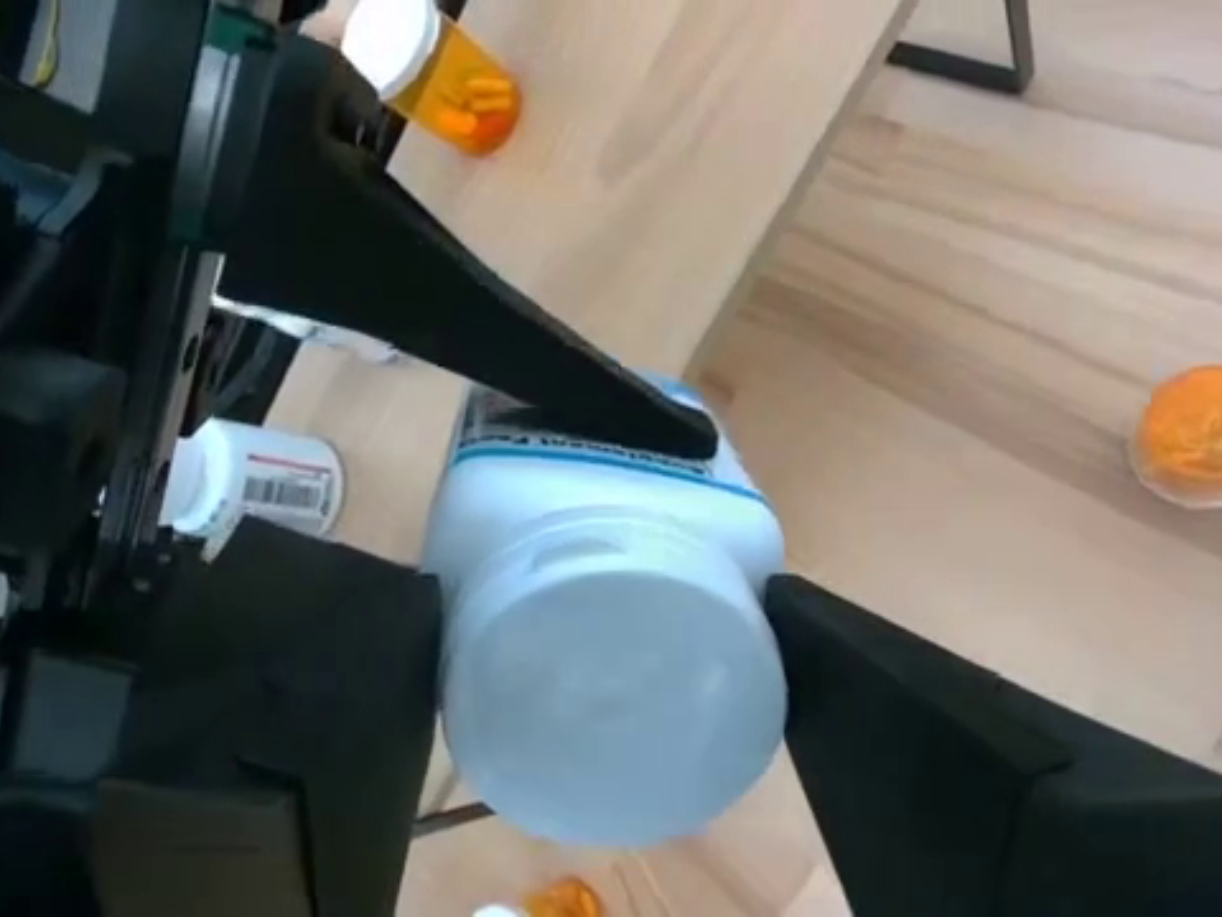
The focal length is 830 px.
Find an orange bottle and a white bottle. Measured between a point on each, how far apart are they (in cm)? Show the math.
Orange bottle: at (1215, 431), depth ≈ 26.7 cm
White bottle: at (604, 546), depth ≈ 8.8 cm
Gap in the image plane ≈ 21.7 cm
Depth gap = 26.7 - 8.8 = 17.9 cm
Total distance = √(gap in the image plane² + depth gap²) = √(21.7² + 17.9²) = 28.1 cm
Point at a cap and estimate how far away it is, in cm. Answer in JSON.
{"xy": [390, 39], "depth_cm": 31.1}
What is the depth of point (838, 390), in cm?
40.8
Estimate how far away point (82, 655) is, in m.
0.12
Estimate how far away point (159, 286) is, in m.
0.12
